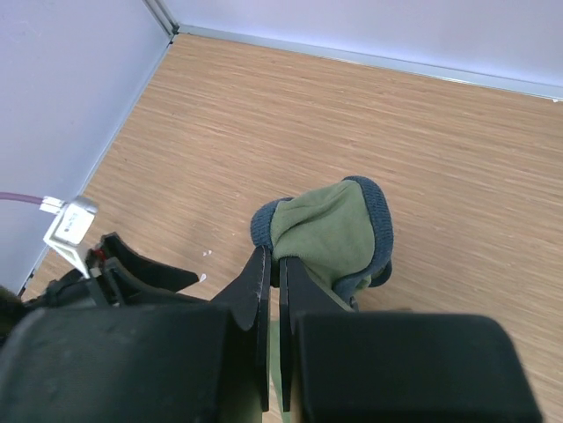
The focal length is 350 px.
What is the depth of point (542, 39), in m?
0.49
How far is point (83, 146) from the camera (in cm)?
74.9
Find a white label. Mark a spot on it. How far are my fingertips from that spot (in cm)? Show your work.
Where the fingertips would meet: pixel (276, 252), depth ≈ 14.9 cm
White label: pixel (75, 224), depth ≈ 31.9 cm
Forward = object depth - fingertip depth = 31.9 - 14.9 = 17.0 cm
Right of the fingertips ≈ -19.1 cm
Down from the fingertips ≈ -0.6 cm
Straight-line distance = √(forward² + right² + down²) = √(17.0² + (-19.1)² + (-0.6)²) = 25.6 cm
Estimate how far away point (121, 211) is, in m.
0.68
